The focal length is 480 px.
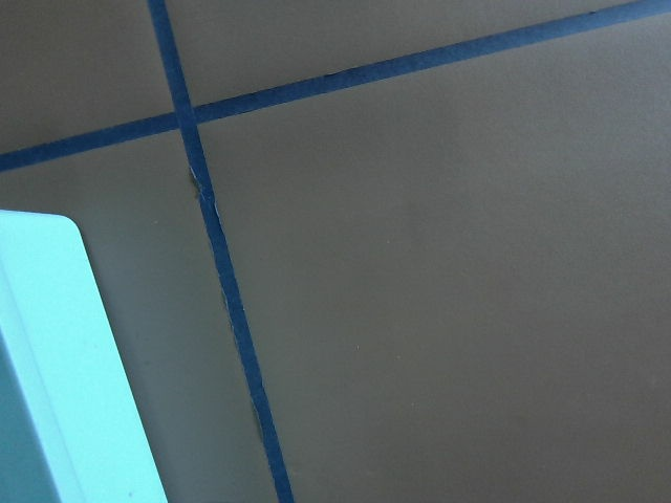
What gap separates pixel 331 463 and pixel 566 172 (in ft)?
0.769

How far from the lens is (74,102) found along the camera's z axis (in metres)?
0.285

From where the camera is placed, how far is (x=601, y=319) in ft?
1.002

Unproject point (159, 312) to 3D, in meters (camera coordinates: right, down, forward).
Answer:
(-0.109, 0.039, 0.299)

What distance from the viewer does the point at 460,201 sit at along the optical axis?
0.970 feet

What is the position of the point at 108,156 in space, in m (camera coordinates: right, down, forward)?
(-0.136, -0.056, 0.289)

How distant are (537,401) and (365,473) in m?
0.120

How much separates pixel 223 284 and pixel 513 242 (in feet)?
0.591

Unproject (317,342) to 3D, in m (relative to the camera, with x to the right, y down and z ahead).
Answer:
(-0.012, 0.058, 0.303)

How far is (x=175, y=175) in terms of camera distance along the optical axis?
291 mm

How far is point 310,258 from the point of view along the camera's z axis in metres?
0.298

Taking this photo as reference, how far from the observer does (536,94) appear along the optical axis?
0.951 ft

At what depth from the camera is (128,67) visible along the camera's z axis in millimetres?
284

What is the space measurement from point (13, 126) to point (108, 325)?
0.132 m

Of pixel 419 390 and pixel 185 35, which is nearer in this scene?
pixel 185 35

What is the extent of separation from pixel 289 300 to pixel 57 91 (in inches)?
7.26

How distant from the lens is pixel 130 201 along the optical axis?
0.957 feet

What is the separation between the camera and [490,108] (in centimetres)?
29.0

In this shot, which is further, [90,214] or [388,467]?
[388,467]

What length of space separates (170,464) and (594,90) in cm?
35.1
